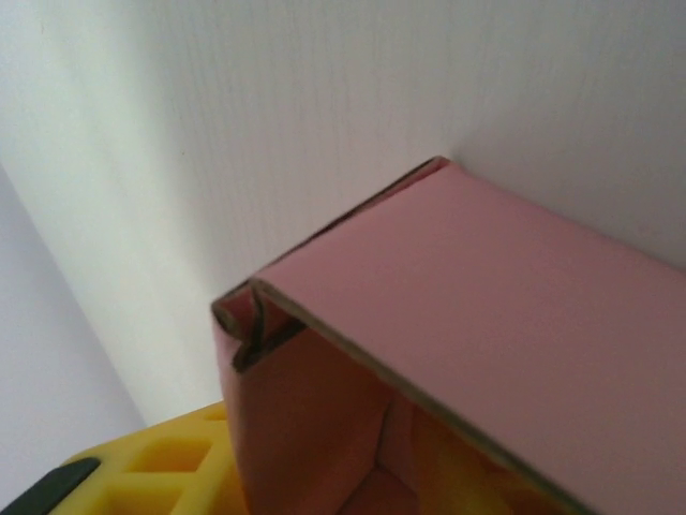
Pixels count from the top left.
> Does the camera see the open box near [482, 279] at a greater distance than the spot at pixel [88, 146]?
no
